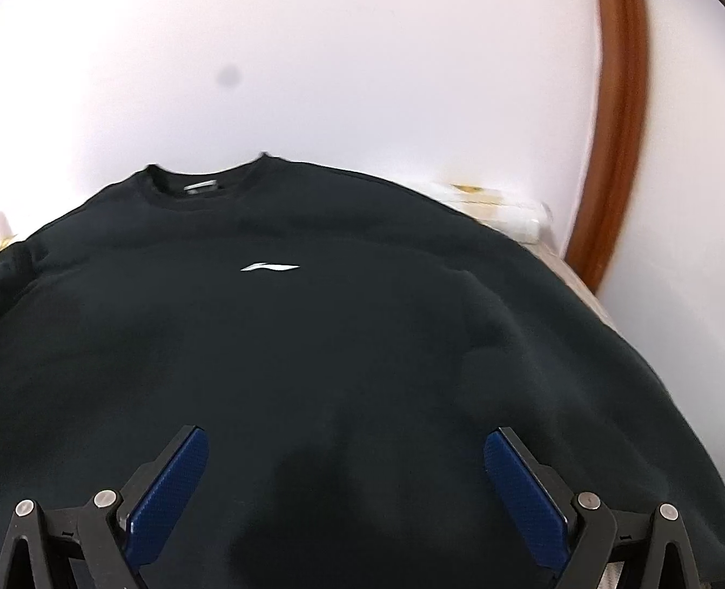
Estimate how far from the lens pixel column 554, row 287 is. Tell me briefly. Approximately 235 mm.
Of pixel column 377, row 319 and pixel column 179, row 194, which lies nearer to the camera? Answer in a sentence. Pixel column 377, row 319 is closer.
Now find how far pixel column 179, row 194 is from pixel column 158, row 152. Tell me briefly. Approximately 81 mm.
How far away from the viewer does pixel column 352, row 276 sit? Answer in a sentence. I'd estimate 260 mm.
